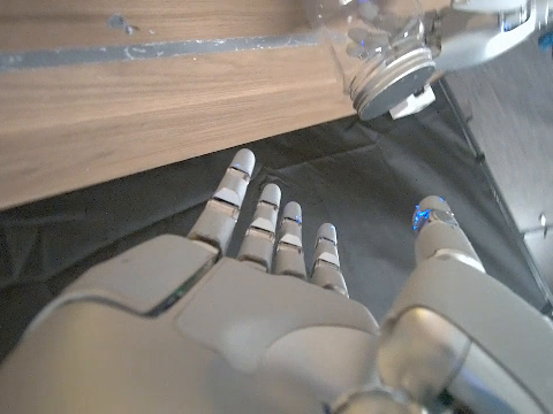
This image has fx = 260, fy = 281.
For this image, determine the depth of the spot at pixel (9,251). I need it in cm. Tell me briefly.

It's about 40.6 cm away.

Please compute the straight-line distance between the spot at pixel (391,298) and the spot at pixel (9,251). I need it in cm. Tell me briefly.

About 67.0 cm apart.

Need depth of the spot at pixel (363,192) from the camera. I need it in cm. Tell me briefly.

The depth is 62.0 cm.

